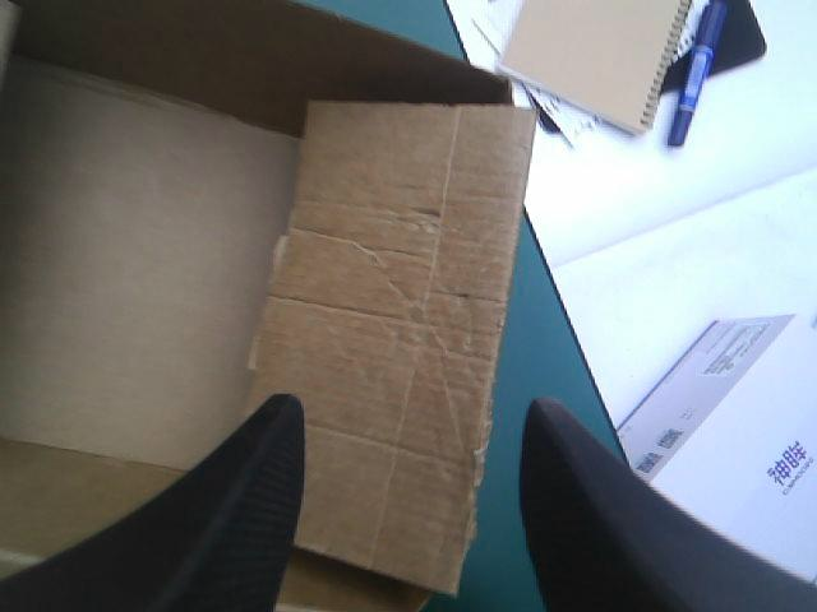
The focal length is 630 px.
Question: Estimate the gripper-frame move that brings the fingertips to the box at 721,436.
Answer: Right 17.6 centimeters, then down 13.9 centimeters, then forward 20.1 centimeters.

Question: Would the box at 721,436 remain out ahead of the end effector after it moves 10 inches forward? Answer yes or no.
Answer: No.

